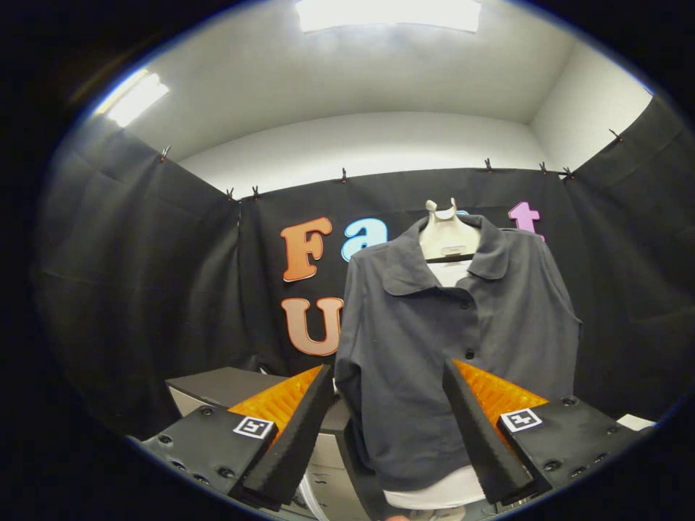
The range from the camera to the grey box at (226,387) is 0.524 meters.
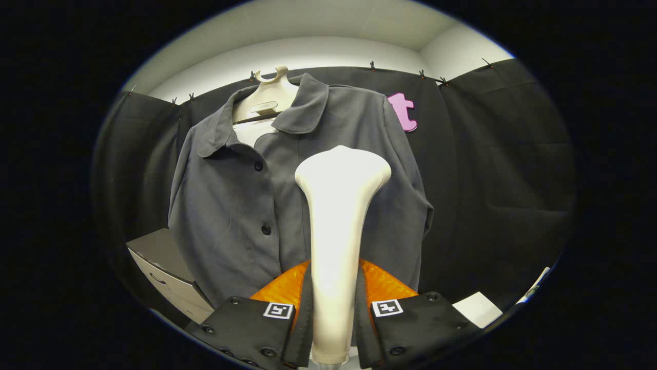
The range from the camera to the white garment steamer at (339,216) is 0.120 meters.
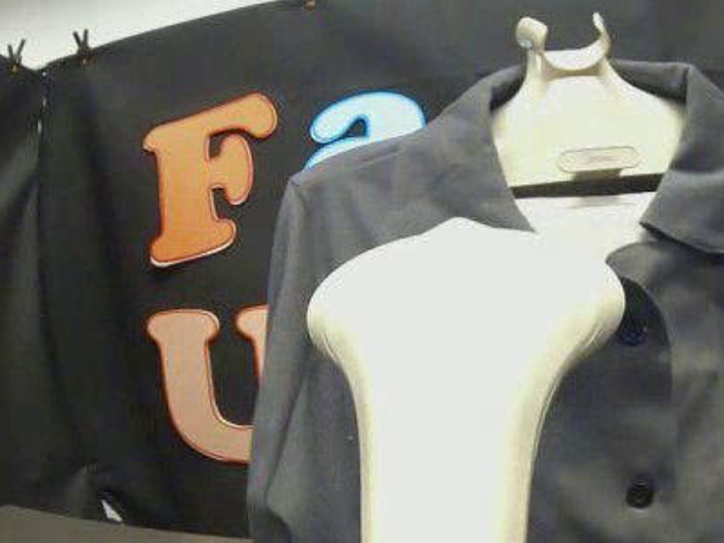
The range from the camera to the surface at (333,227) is 0.361 meters.
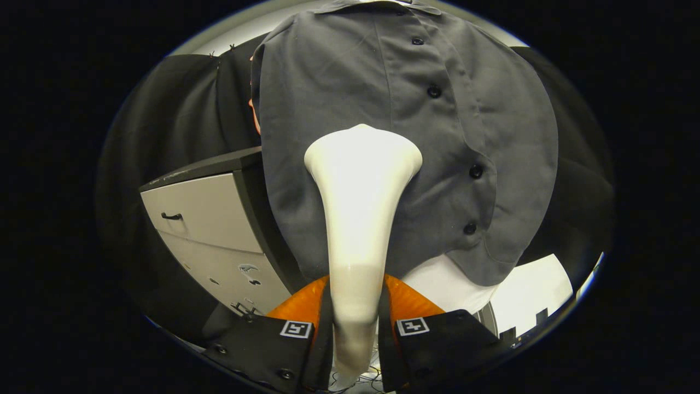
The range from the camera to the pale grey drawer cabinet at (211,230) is 0.237 meters.
